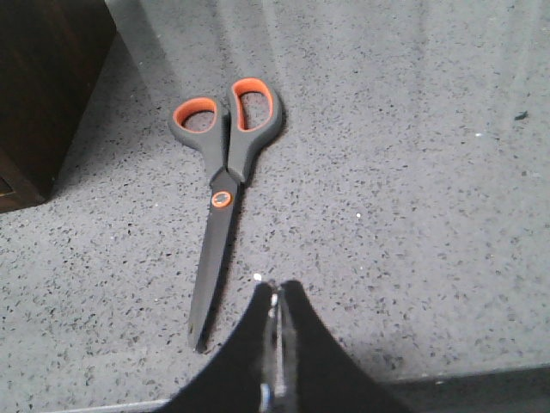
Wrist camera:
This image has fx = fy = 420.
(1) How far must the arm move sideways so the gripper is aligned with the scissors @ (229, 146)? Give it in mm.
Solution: Left by 28 millimeters.
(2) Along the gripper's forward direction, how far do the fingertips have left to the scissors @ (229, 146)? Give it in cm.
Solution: 15.7 centimeters.
